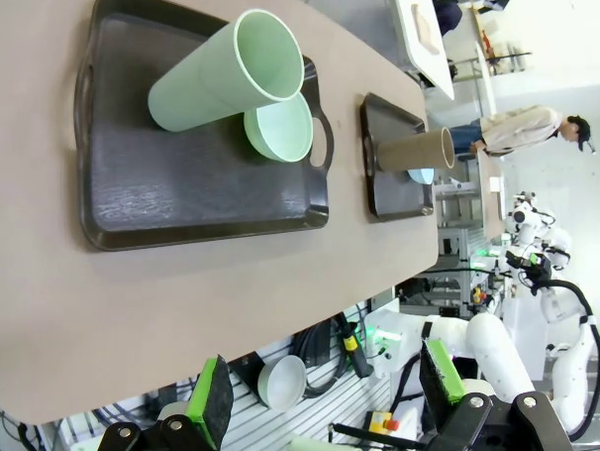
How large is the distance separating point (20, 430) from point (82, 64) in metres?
0.462

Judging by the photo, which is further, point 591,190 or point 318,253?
point 591,190

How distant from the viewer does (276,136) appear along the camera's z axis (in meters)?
0.497

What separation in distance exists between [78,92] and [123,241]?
5.96 inches

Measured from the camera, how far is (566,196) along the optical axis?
398.2cm

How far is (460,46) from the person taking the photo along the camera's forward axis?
3.823 m

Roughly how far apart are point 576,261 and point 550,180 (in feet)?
3.845

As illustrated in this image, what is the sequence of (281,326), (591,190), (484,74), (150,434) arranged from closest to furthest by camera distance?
(150,434)
(281,326)
(484,74)
(591,190)

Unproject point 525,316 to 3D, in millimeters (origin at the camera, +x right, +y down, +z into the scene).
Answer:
(1672, 675, 2256)

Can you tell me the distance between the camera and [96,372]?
0.992 ft

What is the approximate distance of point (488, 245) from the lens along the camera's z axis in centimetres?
281.3

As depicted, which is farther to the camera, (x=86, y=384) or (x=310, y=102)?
(x=310, y=102)

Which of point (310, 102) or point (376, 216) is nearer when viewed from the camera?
point (310, 102)

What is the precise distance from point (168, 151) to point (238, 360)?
406mm

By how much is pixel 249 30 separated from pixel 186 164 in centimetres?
17.0

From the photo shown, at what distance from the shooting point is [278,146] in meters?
0.488

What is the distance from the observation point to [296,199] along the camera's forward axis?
55.5 centimetres

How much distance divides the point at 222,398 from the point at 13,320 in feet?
0.859

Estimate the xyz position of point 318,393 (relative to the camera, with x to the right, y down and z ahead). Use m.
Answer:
(0.045, 0.407, 0.814)

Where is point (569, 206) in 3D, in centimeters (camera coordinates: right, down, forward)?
(369.3, -26.0, 395.9)

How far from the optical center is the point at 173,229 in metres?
0.383

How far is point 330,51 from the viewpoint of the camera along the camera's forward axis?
2.195 ft

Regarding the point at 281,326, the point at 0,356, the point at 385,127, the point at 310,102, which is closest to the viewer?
the point at 0,356
